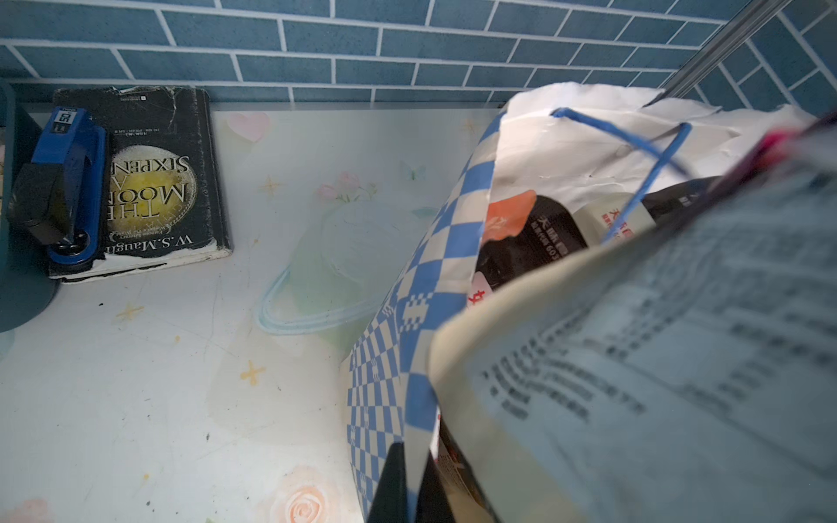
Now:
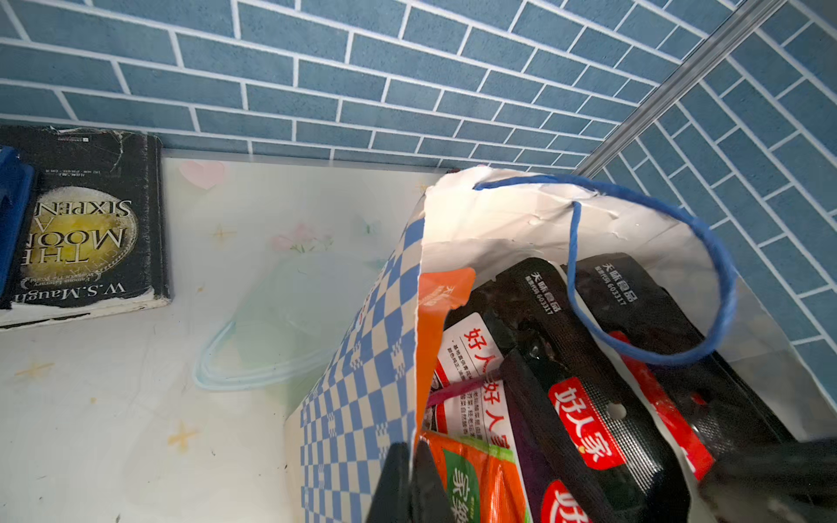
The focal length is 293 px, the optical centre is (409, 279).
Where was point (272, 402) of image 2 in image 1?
[327, 345]
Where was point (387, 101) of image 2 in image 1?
[432, 24]
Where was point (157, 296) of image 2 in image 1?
[220, 247]
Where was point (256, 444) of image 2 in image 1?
[316, 382]
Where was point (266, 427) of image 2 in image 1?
[324, 367]
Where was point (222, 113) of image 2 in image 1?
[262, 57]
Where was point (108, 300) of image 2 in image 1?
[180, 251]
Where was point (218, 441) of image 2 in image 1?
[283, 378]
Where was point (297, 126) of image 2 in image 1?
[336, 65]
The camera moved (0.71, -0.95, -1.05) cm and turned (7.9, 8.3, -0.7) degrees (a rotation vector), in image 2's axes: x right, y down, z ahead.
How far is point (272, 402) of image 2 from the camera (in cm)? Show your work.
Same point in image 1: (327, 345)
Lens distortion: small, but non-square pixels can throw off triangulation
Depth: about 30.8 cm
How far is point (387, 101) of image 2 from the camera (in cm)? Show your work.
Same point in image 1: (432, 24)
Lens distortion: small, but non-square pixels can throw off triangulation
Depth: about 43.7 cm
